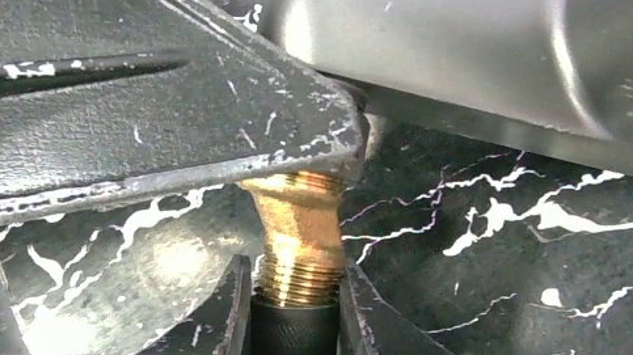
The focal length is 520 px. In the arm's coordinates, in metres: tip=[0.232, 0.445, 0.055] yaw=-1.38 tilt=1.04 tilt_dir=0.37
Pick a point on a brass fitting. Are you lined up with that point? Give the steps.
Brass fitting: at (303, 265)
Spot straight below the gripper: (332, 266)
Offset right in the image: about 0.011 m (measured in the arm's xy plane; from this camera angle, the point appears left of the landing spot)
Offset up in the image: about 0.000 m
Image right, in the arm's axes = (cos(yaw), sin(yaw)) = (cos(-1.38), sin(-1.38)) = (0.190, -0.982)
Image up, in the arm's axes = (-sin(yaw), cos(yaw)) = (0.982, 0.190)
Move = offset right * image right + offset up * image up = 0.011 * (0.190, -0.982) + 0.000 * (0.982, 0.190) = (0.002, -0.011) m
Target = tip + move = (0.232, 0.445) + (0.002, -0.011) = (0.234, 0.434) m
Distance to move = sqrt(0.002^2 + (-0.011)^2) = 0.011 m
Lined up (within 0.02 m)? 0.011 < 0.02, so yes
